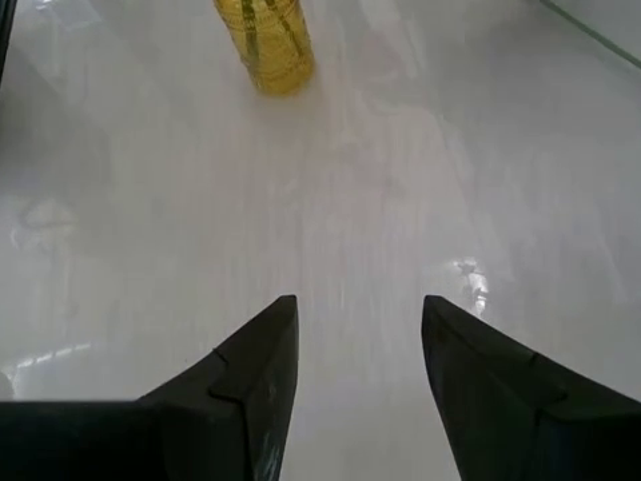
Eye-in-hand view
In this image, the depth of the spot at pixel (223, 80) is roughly 41 cm.
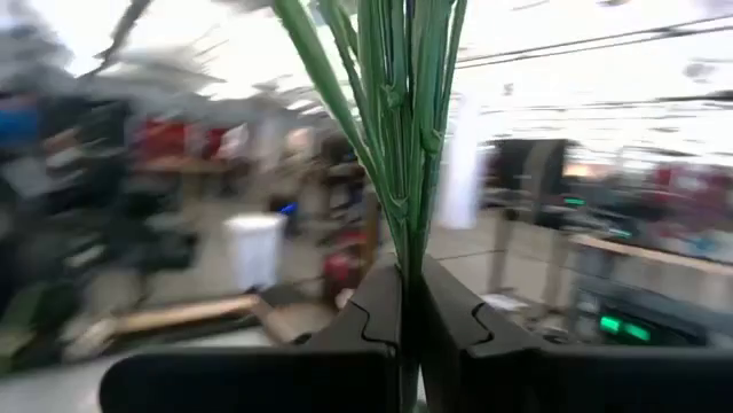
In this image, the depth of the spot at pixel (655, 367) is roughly 3 cm.
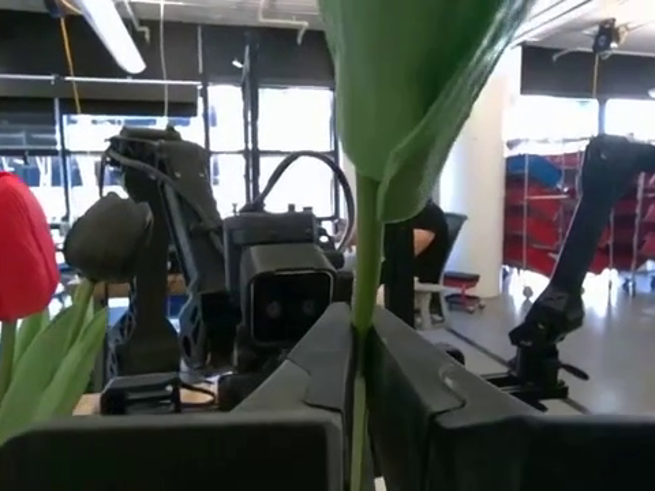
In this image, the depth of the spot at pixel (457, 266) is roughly 472 cm.
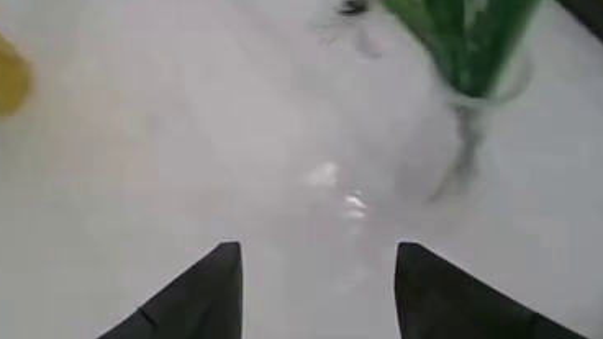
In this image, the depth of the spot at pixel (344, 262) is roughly 35 cm.
